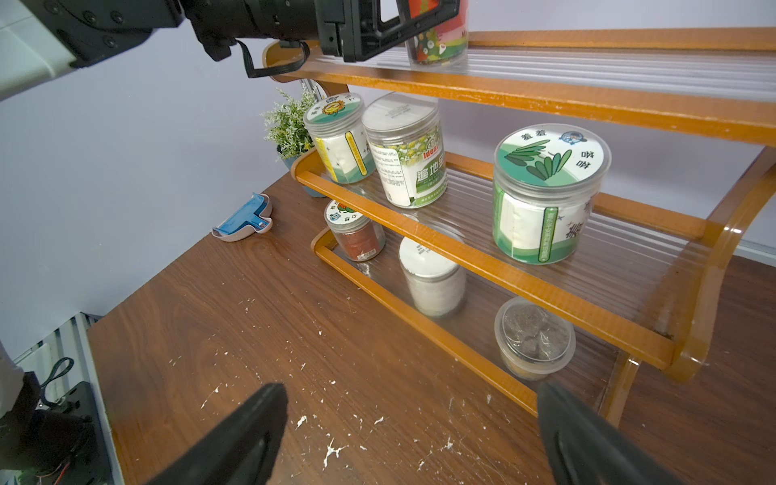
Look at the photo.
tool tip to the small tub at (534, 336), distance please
251 mm
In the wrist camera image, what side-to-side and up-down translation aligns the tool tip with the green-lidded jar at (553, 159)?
117 mm to the right, then 49 mm up
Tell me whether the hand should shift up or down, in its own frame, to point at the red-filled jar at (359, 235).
down
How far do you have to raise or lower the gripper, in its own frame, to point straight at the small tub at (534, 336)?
127 mm down
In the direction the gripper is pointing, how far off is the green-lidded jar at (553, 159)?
155 mm
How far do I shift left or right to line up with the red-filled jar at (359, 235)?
69 mm to the left
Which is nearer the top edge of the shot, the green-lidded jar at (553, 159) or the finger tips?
the green-lidded jar at (553, 159)
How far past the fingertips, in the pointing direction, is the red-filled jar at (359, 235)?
346 mm
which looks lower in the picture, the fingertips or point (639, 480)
point (639, 480)
